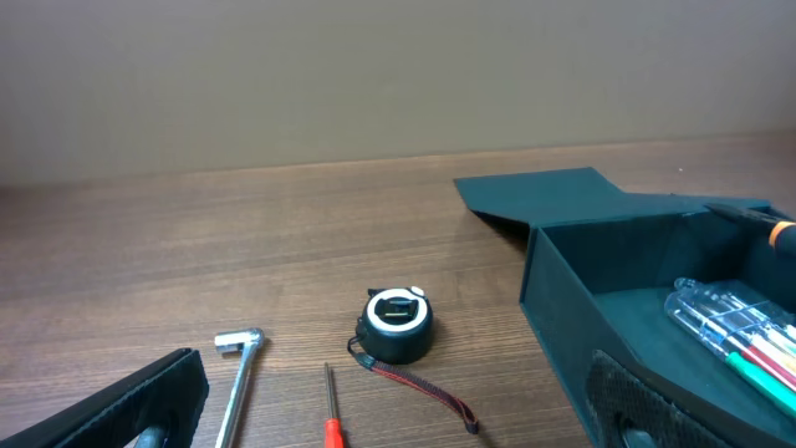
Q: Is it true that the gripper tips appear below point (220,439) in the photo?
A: No.
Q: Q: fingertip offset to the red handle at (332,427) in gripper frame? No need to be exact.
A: 4 cm to the left, 15 cm down and 10 cm forward to reach the red handle at (332,427).
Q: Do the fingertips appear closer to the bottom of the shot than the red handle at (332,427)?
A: No.
